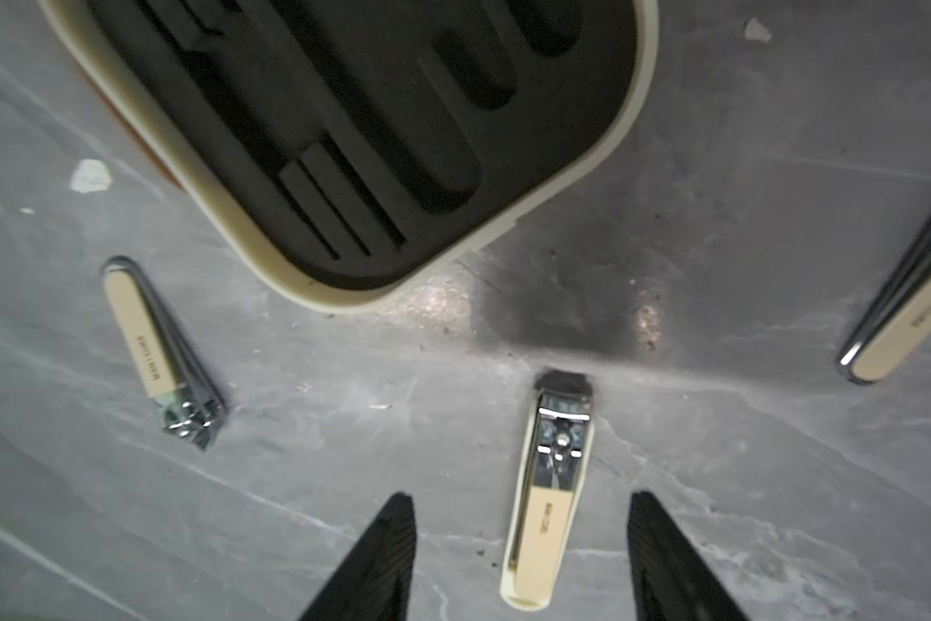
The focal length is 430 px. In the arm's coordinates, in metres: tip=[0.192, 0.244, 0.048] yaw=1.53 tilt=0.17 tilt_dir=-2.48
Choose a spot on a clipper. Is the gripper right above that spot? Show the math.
Clipper: at (560, 430)
Going straight down, the gripper lands at: (516, 404)
Gap right in the image ≈ 0.014 m
Gap up in the image ≈ 0.000 m
Image right, in the arm's axes = (cos(yaw), sin(yaw)) = (cos(1.53), sin(1.53)) = (0.041, 0.999)
Image up, in the arm's axes = (-sin(yaw), cos(yaw)) = (-0.999, 0.041)
Move = gap right × image right + gap up × image up = 0.014 × (0.041, 0.999) + 0.000 × (-0.999, 0.041) = (0.001, 0.014) m
Target = tip + move = (0.192, 0.244) + (0.001, 0.014) = (0.193, 0.258) m
Distance to move = √(0.001² + 0.014²) = 0.014 m
Lined up (within 0.02 m)? 0.014 < 0.02, so yes
